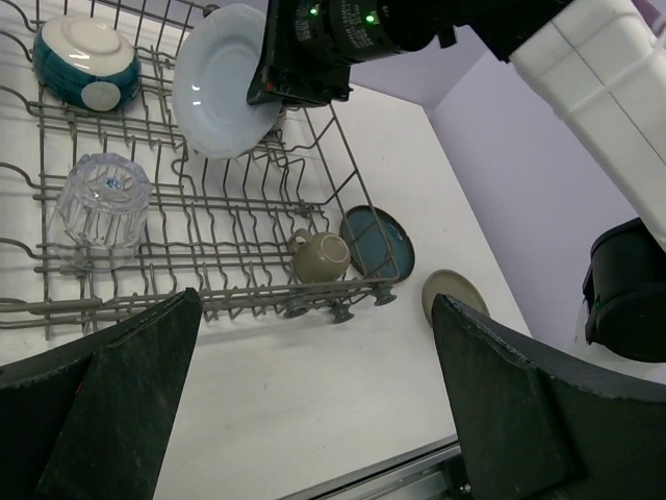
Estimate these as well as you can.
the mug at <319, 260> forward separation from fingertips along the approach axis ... 23.0 centimetres
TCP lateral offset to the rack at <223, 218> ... 13.8 centimetres left
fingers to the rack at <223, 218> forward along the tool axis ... 28.6 centimetres
